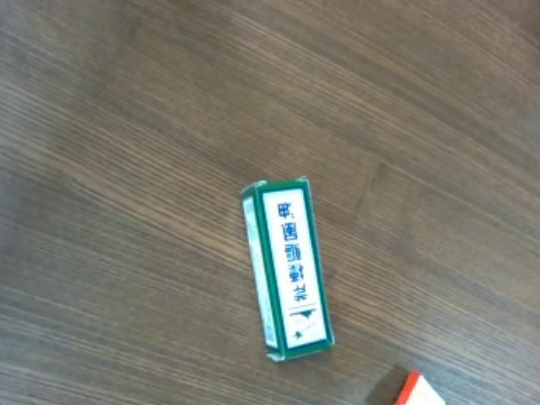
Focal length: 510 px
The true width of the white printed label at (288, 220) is 1 inch.
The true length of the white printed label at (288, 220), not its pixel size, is 3 inches.
